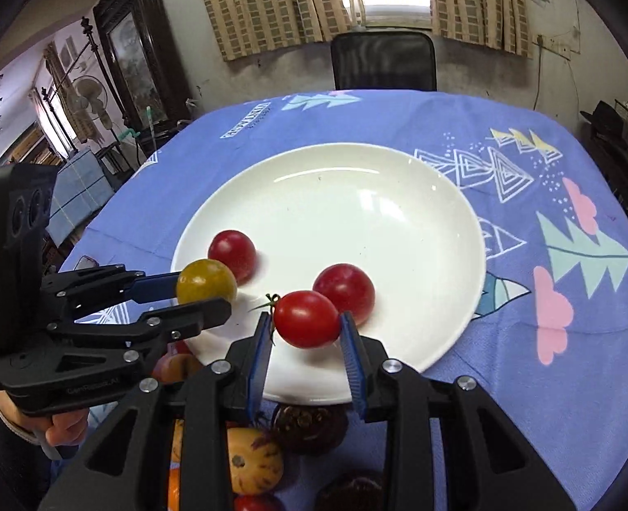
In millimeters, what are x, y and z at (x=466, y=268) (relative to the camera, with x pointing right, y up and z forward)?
(106, -9, 152)

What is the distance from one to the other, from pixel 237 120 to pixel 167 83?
44.74 inches

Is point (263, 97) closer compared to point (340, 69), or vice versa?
point (340, 69)

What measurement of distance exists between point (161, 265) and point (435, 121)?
43.7 centimetres

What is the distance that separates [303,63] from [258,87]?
31.1 centimetres

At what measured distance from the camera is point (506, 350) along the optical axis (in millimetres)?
127

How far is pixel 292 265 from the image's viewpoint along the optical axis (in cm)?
20.7

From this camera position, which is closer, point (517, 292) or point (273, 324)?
point (273, 324)

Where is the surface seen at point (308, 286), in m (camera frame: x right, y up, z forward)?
(-0.005, -0.023, 0.192)

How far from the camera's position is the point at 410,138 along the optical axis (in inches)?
12.11

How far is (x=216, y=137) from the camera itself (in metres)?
0.443

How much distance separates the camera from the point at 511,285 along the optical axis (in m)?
0.155

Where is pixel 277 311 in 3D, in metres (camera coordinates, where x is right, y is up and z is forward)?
(-0.017, -0.026, 0.115)

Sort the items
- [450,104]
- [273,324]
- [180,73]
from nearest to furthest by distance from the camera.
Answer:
[273,324], [450,104], [180,73]

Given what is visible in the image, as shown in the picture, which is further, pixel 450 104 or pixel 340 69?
pixel 340 69

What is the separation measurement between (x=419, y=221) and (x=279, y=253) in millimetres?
127

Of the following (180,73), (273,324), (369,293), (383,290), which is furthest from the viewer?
(180,73)

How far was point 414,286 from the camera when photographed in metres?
0.173

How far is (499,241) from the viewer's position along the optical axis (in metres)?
0.183

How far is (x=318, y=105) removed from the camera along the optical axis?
42.6 cm

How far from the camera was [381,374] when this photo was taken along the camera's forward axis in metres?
0.074

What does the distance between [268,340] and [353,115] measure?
0.394 m

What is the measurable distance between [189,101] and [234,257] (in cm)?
130.5
